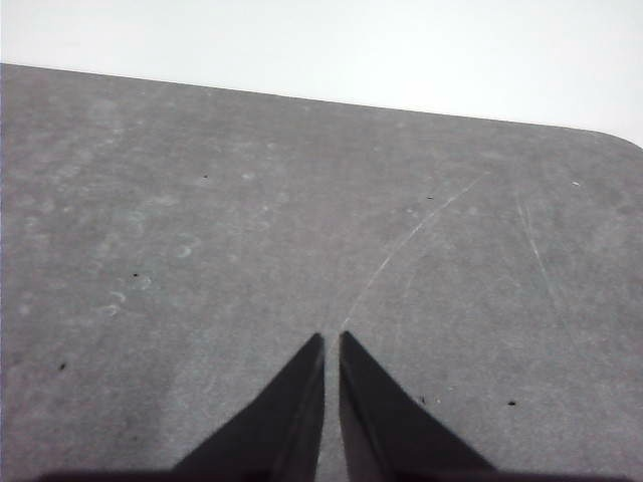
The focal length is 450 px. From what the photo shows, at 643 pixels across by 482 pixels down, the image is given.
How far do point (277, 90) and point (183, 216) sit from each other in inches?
13.46

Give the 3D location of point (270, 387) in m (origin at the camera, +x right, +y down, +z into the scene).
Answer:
(-0.012, 0.030, 0.092)

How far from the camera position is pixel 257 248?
13.88 inches

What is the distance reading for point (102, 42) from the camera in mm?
618

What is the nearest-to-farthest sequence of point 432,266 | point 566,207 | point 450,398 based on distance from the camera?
point 450,398, point 432,266, point 566,207

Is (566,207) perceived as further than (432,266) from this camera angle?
Yes

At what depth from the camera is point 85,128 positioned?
49.4 centimetres

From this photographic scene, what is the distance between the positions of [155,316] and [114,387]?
0.053 m

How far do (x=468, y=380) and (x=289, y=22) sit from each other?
512mm

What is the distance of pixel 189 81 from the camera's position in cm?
64.7

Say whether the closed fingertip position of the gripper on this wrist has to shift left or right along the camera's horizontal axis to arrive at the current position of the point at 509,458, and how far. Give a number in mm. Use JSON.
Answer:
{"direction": "right", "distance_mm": 91}

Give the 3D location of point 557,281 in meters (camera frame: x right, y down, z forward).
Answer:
(0.183, 0.034, 0.366)

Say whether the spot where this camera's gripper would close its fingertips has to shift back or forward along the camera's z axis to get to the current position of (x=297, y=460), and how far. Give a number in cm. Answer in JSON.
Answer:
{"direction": "back", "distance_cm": 4.1}

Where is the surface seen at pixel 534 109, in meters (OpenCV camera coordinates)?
(0.297, -0.188, 0.659)

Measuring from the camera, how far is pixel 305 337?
28.1cm

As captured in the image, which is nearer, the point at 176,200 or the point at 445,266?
the point at 445,266

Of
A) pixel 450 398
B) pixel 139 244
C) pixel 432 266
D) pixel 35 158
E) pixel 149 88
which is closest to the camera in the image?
pixel 450 398

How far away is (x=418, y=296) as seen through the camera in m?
0.329

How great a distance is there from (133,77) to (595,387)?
65.8cm

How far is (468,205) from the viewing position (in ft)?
1.498

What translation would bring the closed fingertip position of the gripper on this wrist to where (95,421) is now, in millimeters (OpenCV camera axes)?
(-114, 58, 97)

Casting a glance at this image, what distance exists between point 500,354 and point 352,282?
0.110 metres

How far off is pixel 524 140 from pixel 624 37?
176 millimetres

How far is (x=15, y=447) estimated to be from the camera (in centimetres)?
20.4

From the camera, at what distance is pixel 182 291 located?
302mm

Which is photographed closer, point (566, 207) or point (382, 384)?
point (382, 384)

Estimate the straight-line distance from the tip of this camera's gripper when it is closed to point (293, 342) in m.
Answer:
0.159
